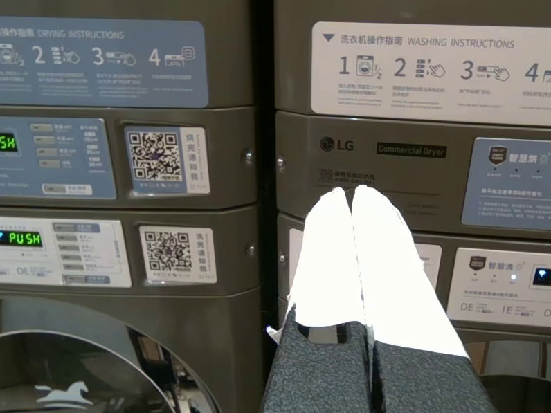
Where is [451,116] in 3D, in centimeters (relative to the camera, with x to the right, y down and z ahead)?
(18.9, -9.7, 47.1)

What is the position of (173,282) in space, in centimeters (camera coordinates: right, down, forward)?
(-14.4, 10.8, 64.8)

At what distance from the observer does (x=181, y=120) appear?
0.554 metres

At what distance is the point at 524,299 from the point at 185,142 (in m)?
0.462

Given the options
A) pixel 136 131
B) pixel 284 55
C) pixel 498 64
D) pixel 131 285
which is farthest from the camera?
pixel 131 285

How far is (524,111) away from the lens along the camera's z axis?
452 mm

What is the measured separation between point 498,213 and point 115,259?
0.500 m

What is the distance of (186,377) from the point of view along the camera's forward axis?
2.351ft

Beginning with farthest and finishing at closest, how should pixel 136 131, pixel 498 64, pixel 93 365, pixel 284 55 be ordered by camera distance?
pixel 93 365
pixel 136 131
pixel 284 55
pixel 498 64

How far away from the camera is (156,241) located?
625 mm

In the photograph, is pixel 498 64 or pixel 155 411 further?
pixel 155 411

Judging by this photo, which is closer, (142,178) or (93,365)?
(142,178)

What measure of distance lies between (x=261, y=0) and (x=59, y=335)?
0.577 metres

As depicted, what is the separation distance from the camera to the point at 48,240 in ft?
2.088

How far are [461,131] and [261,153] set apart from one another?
25.4 centimetres

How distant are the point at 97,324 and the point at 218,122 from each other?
0.374 metres

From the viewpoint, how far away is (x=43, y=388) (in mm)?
775

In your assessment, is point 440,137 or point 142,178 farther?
point 142,178

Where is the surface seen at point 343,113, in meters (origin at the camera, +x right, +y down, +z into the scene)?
(0.076, -0.103, 0.499)

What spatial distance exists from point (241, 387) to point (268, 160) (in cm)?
37.4

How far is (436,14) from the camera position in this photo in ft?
1.444

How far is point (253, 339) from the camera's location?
696 mm

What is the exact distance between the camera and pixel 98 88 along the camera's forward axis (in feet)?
1.798
